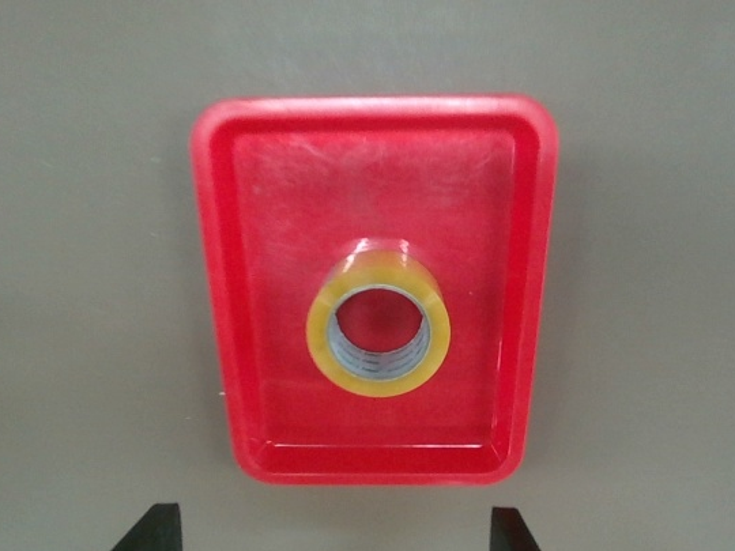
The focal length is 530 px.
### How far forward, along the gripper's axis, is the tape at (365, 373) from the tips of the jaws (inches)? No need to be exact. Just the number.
11

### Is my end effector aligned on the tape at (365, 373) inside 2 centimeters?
Yep

